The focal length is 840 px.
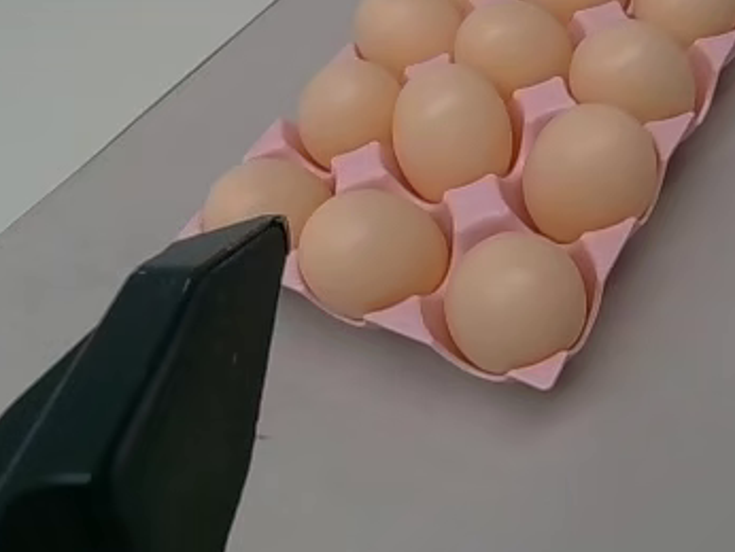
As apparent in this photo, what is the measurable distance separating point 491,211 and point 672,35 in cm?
9.4

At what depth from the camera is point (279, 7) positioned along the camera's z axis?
40.9 cm

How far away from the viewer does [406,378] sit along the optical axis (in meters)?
0.259

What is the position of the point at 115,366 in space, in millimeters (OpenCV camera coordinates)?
(-20, 7, 71)

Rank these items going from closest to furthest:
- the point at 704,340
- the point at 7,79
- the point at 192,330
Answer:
the point at 192,330 < the point at 704,340 < the point at 7,79

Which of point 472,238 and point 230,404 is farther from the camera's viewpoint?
point 472,238

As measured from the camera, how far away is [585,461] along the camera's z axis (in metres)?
0.223

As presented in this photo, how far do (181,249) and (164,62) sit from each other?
33.9cm

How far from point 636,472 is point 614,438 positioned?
1.1 cm

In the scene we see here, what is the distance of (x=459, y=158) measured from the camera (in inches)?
10.32

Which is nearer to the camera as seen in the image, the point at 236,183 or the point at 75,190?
the point at 236,183

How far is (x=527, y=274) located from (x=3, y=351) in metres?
0.193

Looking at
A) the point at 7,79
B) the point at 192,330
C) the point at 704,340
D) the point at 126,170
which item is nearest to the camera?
the point at 192,330

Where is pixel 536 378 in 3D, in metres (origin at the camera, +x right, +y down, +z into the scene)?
(0.044, 0.027, 0.220)

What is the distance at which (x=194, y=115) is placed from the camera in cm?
37.1

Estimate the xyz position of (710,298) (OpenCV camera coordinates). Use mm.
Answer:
(103, 7, 243)

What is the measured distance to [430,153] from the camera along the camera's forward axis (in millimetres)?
264

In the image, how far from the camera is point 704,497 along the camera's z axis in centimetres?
20.6

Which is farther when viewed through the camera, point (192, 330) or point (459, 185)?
point (459, 185)

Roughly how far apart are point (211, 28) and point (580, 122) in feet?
0.764

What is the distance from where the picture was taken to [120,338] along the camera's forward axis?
0.241ft

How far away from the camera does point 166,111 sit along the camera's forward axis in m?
0.379
